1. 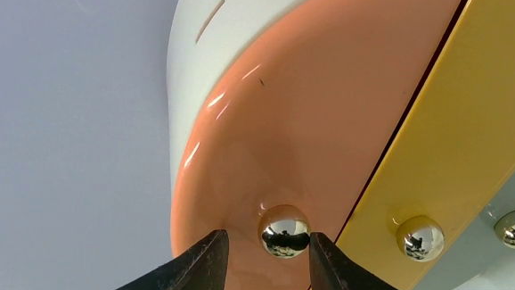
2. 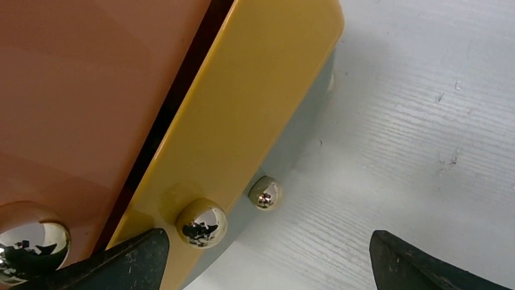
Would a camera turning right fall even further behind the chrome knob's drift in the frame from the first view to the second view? Yes.
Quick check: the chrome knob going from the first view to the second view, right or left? Left.
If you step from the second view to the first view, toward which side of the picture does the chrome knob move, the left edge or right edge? Right edge.
